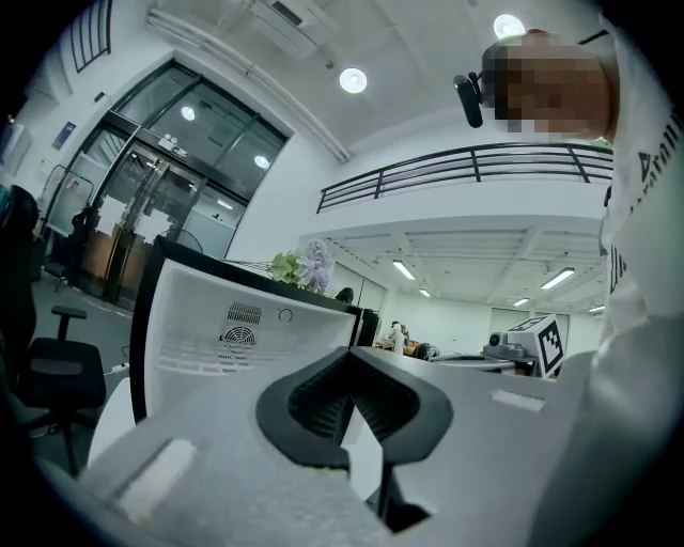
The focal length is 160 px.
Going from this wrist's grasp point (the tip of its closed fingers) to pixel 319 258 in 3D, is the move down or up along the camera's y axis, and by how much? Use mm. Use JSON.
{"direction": "up", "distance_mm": 72}

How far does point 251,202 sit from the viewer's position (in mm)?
2373

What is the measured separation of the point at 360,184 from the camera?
2.642 meters

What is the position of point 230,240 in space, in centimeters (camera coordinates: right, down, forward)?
(-186.9, -44.1, 233.7)

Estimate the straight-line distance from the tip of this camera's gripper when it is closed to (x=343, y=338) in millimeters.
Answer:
278

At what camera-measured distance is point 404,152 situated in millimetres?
2388

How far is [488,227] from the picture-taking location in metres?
1.341

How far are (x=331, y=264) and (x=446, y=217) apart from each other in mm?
1682

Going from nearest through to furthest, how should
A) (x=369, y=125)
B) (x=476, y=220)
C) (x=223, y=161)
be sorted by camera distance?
(x=476, y=220)
(x=223, y=161)
(x=369, y=125)

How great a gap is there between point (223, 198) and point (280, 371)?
307.9cm

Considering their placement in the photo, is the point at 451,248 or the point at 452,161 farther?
the point at 451,248

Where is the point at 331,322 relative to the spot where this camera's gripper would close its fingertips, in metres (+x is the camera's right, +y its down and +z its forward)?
(-0.037, 0.085, 0.286)

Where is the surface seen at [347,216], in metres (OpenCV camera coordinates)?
(0.069, -0.794, 2.429)

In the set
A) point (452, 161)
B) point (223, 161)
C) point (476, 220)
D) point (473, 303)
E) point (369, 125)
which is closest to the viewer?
point (476, 220)

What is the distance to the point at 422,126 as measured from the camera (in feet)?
7.479

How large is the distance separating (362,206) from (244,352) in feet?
7.607

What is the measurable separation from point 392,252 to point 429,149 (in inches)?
76.60

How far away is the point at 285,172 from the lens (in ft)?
8.868

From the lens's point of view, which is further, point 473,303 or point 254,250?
point 473,303

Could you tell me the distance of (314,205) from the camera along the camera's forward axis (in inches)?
128.15

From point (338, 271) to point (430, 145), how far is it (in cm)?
329.6

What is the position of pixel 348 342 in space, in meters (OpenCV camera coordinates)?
(0.013, 0.173, 0.352)

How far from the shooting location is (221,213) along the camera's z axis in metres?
2.185

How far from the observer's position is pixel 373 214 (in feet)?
6.937

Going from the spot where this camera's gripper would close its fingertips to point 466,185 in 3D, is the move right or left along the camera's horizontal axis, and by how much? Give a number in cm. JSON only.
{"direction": "right", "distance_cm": 133.9}

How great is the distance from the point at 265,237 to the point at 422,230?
243.3 cm

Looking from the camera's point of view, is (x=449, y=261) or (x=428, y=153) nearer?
(x=428, y=153)
